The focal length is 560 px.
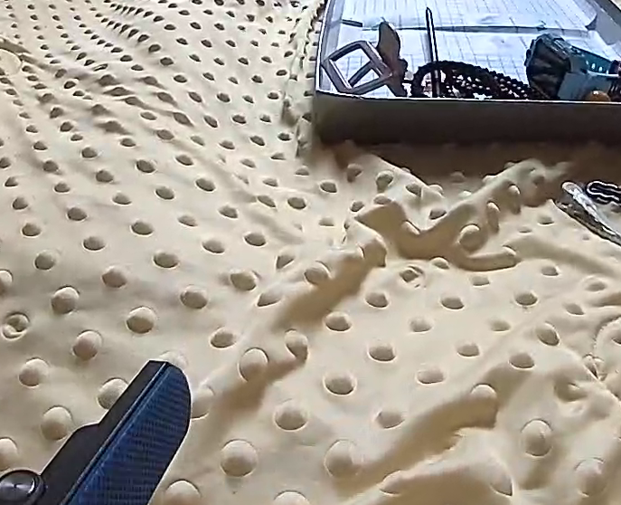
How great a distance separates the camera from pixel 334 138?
12.89 inches

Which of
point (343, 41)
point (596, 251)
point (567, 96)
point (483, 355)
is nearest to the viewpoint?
point (483, 355)

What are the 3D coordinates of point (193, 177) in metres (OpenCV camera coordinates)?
(-0.057, -0.035, 0.264)

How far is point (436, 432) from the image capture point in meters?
0.161

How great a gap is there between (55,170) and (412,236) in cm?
17.3

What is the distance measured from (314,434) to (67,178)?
0.163m

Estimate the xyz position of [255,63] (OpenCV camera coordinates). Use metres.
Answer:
(-0.044, -0.136, 0.393)

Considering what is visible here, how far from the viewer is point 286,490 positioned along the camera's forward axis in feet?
0.482

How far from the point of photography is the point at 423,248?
9.79 inches

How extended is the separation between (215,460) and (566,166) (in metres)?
0.240

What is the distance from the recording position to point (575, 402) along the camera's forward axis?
165 mm

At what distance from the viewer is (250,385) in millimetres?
175

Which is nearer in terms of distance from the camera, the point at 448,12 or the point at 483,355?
the point at 483,355

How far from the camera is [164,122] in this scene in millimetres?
294

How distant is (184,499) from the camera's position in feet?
0.472

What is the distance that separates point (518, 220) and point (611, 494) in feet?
0.511

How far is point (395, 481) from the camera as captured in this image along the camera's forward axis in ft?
0.480

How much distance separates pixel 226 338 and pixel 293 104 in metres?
0.210

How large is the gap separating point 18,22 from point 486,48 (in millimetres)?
401

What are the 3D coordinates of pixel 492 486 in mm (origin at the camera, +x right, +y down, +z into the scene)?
(48, 67, 142)

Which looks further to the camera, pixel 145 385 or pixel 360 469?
pixel 360 469

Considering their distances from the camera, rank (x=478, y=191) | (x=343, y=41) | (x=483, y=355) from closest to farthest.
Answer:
(x=483, y=355) < (x=478, y=191) < (x=343, y=41)
